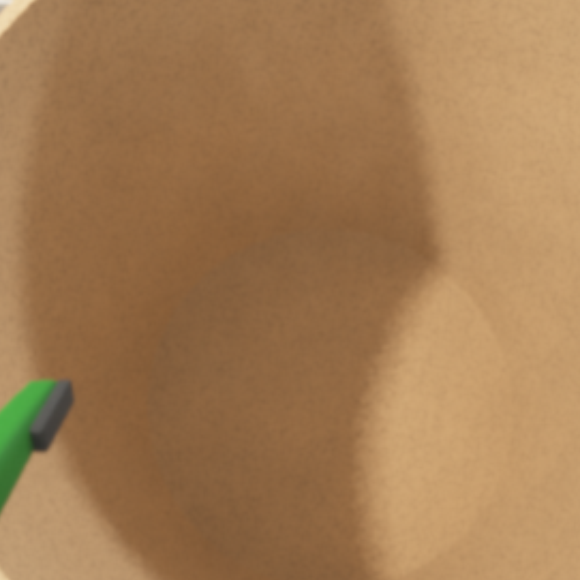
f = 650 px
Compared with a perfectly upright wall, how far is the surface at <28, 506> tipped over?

About 1 deg

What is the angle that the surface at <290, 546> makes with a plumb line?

About 90 deg

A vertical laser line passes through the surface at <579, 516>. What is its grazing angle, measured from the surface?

About 7 deg

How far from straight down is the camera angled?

About 22 deg

